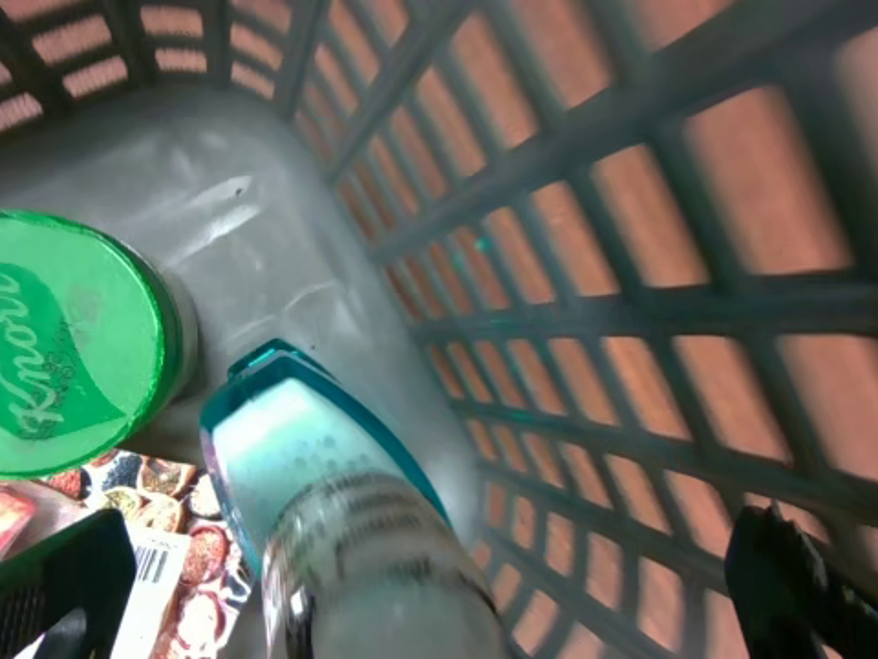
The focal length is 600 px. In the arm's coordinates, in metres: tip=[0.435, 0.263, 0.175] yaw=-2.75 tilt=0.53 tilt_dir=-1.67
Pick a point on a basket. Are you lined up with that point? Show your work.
Basket: at (617, 222)
Going straight down, the gripper lands at: (426, 541)
Offset right in the image ≈ 0.034 m
Offset up in the image ≈ 0.054 m
Image right, in the arm's axes = (cos(yaw), sin(yaw)) = (cos(-2.75), sin(-2.75)) = (-0.924, -0.382)
Image up, in the arm's axes = (-sin(yaw), cos(yaw)) = (0.382, -0.924)
Move = offset right × image right + offset up × image up = 0.034 × (-0.924, -0.382) + 0.054 × (0.382, -0.924) = (-0.011, -0.063) m
Goal = tip + move = (0.435, 0.263) + (-0.011, -0.063) = (0.424, 0.200) m
Distance to move = √((-0.011)² + (-0.063)²) = 0.064 m
Lined up (within 0.02 m)? 0.064 ≥ 0.02, so no
